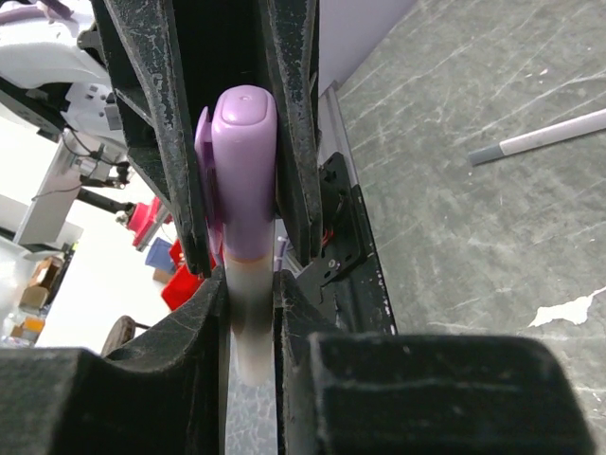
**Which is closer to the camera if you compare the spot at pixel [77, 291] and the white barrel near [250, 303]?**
the white barrel near [250, 303]

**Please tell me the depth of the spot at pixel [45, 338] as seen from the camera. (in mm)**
2369mm

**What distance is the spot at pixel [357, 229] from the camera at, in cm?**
47.0cm

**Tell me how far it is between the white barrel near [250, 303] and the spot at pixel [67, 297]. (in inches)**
115.2in

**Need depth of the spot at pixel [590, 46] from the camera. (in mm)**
338mm

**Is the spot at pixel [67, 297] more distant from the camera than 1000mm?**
yes

